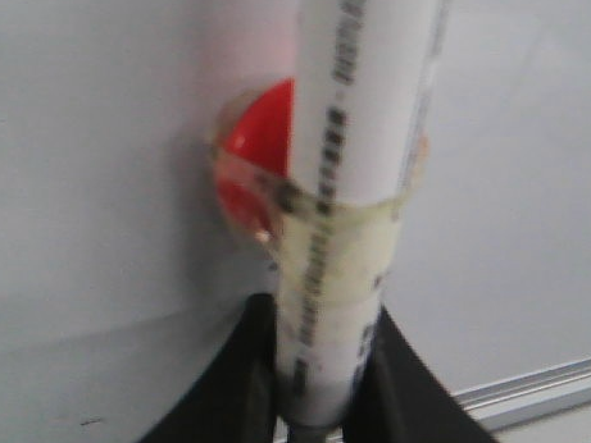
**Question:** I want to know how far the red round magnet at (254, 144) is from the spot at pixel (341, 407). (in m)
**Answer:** 0.042 m

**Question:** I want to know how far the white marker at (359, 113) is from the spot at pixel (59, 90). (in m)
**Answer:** 0.041 m

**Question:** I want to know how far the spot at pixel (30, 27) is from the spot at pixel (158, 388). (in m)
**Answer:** 0.084 m

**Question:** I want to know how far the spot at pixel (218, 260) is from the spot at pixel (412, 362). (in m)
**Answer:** 0.040 m

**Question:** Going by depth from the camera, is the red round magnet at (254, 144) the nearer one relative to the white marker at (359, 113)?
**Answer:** No

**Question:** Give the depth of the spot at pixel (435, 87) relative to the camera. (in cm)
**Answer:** 10.0 cm

